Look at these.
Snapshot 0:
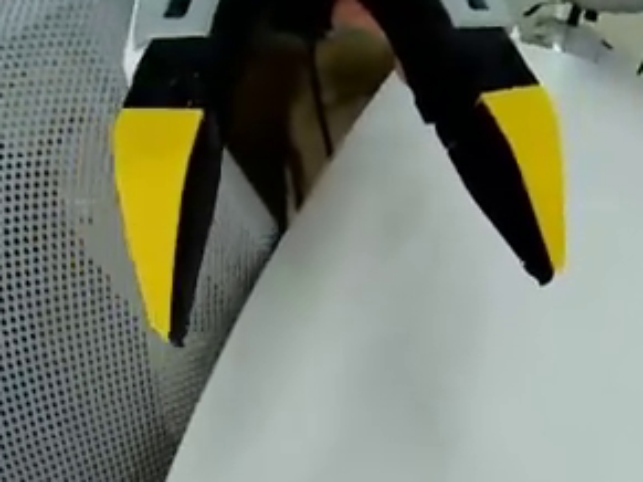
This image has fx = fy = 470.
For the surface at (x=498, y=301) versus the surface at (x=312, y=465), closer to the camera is the surface at (x=312, y=465).
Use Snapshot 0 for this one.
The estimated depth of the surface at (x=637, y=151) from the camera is two hundred seventy-two millimetres.
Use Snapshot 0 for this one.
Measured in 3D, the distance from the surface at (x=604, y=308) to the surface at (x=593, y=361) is thirty-two millimetres.
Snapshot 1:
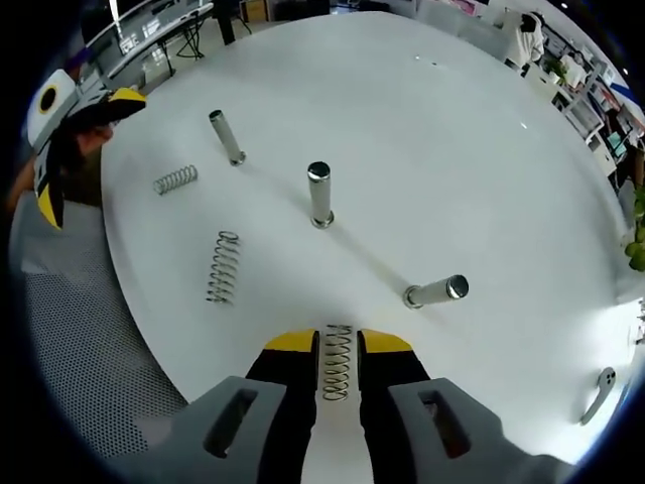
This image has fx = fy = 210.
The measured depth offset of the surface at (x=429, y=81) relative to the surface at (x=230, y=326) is one hundred sixteen millimetres.
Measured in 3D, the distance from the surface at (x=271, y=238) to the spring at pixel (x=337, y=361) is ninety-four millimetres.
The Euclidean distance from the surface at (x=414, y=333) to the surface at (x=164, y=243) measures two hundred nine millimetres.
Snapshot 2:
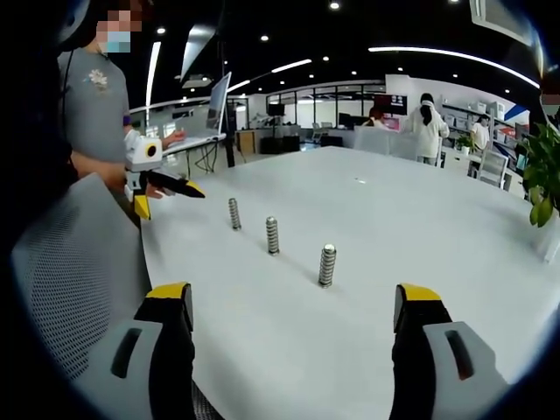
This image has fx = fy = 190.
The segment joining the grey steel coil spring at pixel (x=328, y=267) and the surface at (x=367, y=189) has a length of three hundred fifty-eight millimetres.
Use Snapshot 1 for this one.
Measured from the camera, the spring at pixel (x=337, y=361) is one hundred seventeen millimetres away.
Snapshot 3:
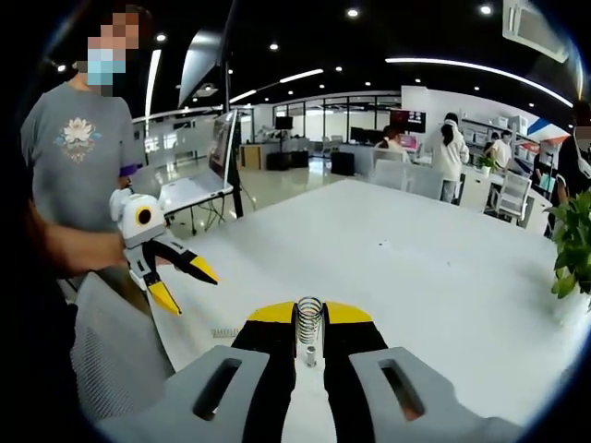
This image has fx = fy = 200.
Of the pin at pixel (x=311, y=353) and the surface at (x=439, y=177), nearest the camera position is the pin at pixel (x=311, y=353).
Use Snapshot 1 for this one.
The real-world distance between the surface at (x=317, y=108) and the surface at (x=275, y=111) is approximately forty-seven millimetres.
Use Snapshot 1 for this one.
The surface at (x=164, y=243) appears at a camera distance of one hundred forty-four millimetres.
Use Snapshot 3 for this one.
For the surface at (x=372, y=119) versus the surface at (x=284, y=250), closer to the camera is the surface at (x=284, y=250).
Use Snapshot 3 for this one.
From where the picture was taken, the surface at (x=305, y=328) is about one hundred eleven millimetres away.
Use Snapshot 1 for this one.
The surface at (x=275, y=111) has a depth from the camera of one hundred ninety-eight millimetres.
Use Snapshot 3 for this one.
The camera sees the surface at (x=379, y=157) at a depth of two thousand one hundred eighteen millimetres.
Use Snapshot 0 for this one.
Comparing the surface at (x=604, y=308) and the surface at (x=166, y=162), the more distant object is the surface at (x=604, y=308).
